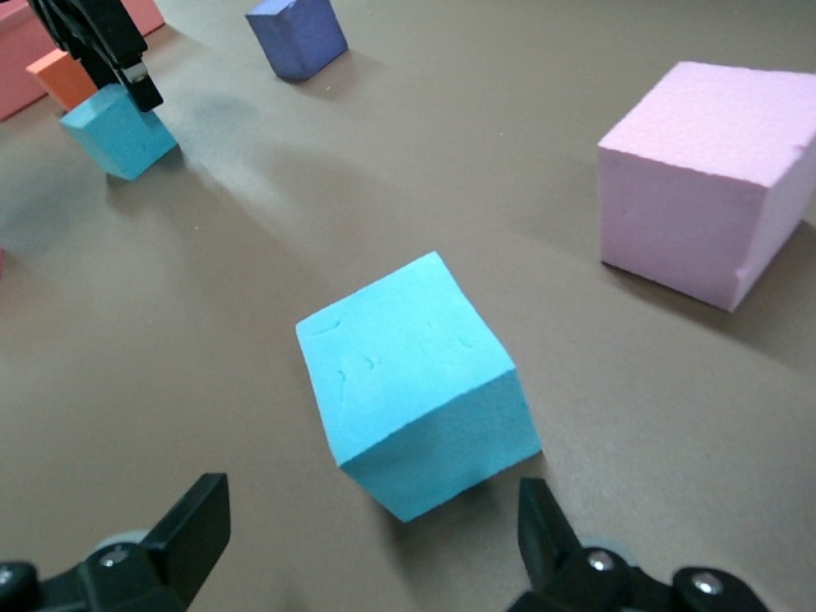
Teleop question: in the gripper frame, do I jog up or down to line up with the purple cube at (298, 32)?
Up.
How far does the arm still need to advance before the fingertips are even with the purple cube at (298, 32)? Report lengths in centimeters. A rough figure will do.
~33 cm.
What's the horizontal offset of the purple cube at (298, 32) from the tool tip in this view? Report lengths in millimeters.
92 mm left.
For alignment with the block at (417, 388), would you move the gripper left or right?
Right.
